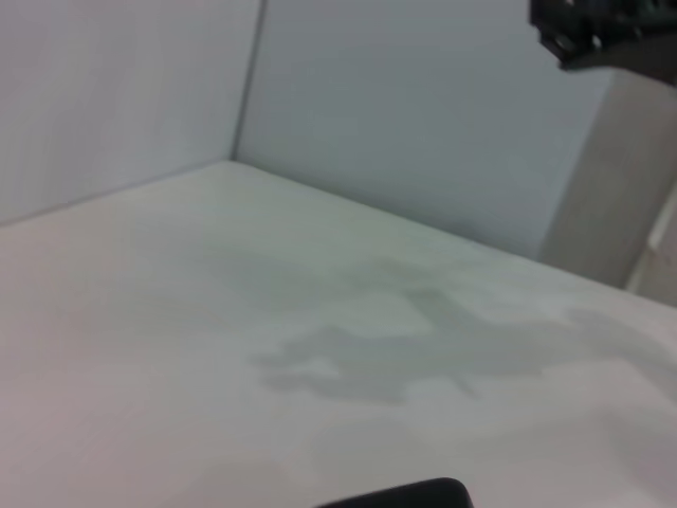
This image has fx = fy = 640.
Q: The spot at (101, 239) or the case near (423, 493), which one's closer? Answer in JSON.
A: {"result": "case near (423, 493)"}
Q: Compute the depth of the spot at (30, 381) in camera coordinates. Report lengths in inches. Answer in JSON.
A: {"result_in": 13.1}
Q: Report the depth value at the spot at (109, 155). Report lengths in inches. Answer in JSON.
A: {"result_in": 22.4}
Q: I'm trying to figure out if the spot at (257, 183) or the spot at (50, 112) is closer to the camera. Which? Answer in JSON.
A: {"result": "spot at (50, 112)"}
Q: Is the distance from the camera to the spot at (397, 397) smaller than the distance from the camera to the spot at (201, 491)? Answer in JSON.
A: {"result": false}
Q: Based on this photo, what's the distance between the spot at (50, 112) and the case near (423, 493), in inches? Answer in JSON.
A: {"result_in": 14.7}
